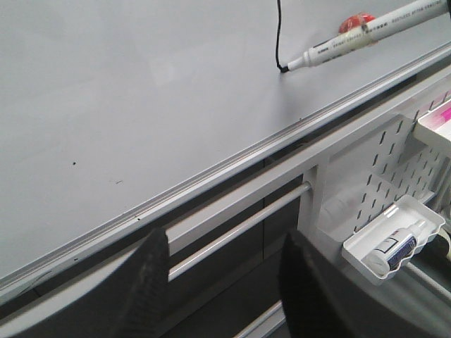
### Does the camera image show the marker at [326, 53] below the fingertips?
No.

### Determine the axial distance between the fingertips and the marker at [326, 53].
17.0 centimetres.

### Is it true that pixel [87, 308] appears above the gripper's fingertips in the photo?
No.

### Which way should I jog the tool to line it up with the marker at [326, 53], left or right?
Right.

